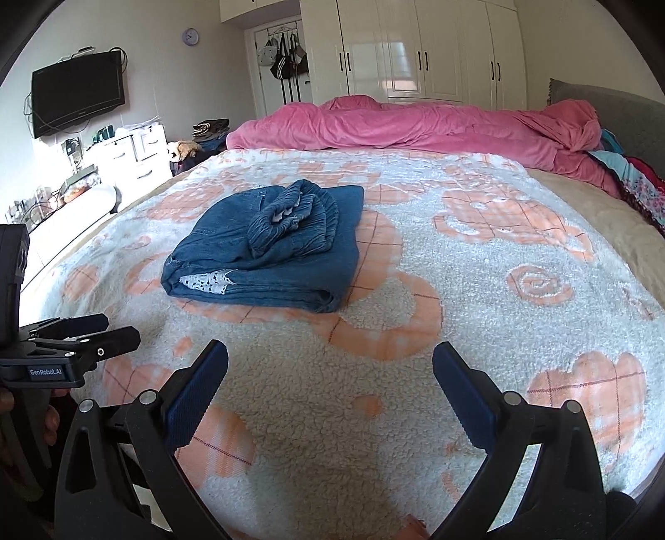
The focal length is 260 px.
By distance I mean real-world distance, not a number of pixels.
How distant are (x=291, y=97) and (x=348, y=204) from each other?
11.124 ft

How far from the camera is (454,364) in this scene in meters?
0.085

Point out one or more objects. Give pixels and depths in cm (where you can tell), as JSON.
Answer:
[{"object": "television", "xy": [77, 93]}, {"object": "pink duvet", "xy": [416, 124], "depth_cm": 68.7}]

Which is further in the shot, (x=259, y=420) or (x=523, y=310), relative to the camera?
(x=523, y=310)

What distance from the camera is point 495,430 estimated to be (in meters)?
0.053

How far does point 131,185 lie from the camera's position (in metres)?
1.135

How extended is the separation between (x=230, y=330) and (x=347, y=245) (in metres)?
0.132

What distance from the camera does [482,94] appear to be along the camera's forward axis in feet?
5.910

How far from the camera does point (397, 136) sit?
71.6 cm

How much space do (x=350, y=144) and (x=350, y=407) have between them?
2.648 ft

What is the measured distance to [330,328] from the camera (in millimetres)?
180

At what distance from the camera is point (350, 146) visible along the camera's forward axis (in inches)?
30.22

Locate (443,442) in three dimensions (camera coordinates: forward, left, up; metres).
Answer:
(0.103, -0.060, -0.089)

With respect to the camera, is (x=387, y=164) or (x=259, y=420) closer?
(x=259, y=420)

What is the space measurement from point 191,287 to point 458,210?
13.64 inches

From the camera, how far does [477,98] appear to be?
185.7cm

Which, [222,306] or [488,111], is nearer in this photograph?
[222,306]

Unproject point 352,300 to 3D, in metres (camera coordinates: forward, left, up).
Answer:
(0.201, -0.018, -0.022)
